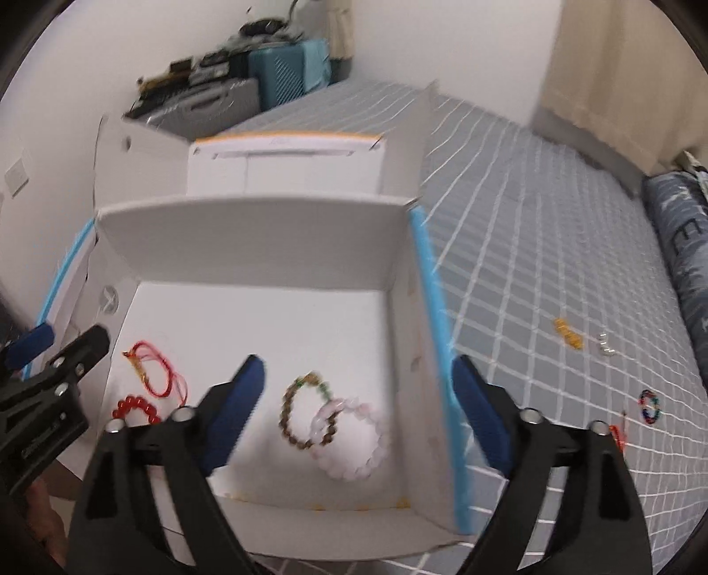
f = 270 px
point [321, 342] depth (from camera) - 25.6 centimetres
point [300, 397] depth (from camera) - 22.0 centimetres
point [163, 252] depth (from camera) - 23.4 centimetres
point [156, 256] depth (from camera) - 23.7 centimetres
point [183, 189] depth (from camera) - 37.4 centimetres
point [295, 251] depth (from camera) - 24.5 centimetres
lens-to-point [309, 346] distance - 25.2 centimetres
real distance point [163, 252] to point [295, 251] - 15.2 centimetres
